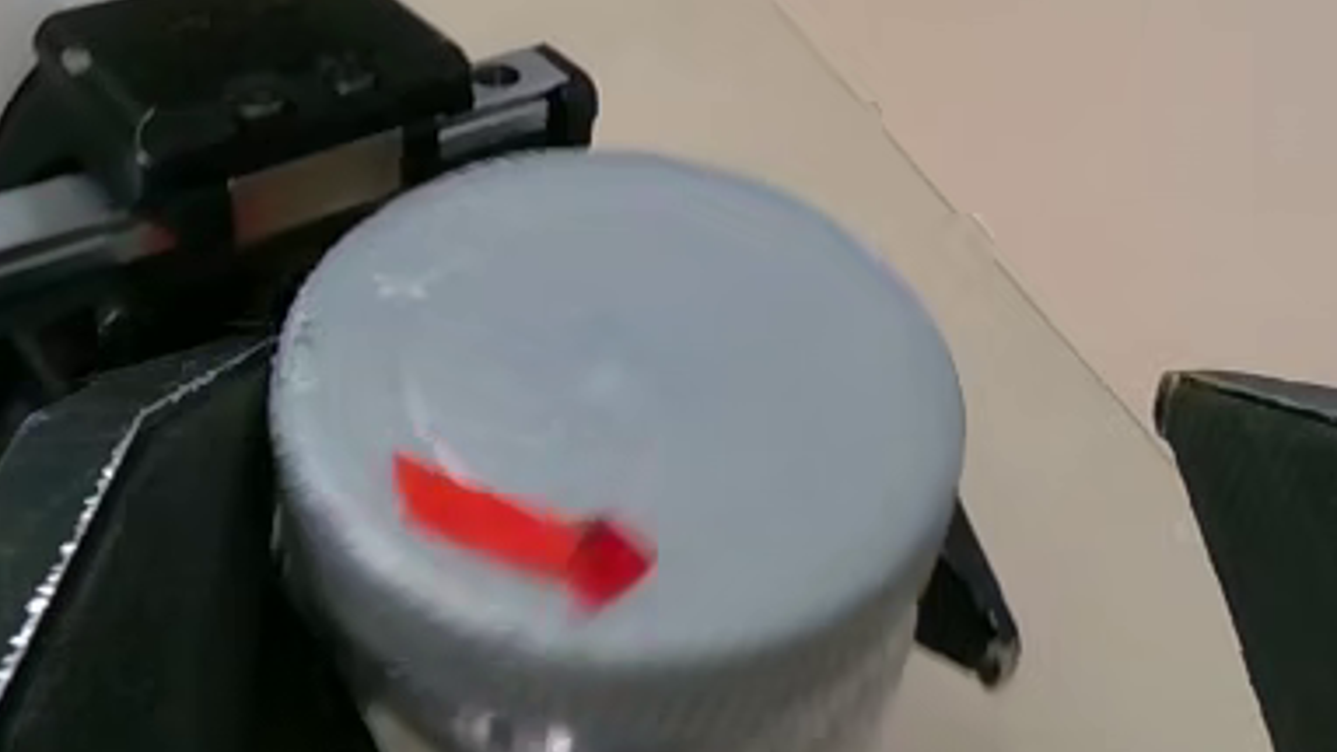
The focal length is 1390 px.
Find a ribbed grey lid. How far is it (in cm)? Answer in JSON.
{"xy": [638, 341], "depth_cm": 9.5}
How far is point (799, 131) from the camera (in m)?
0.460
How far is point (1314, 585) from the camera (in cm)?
8.3
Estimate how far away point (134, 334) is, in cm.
12.6
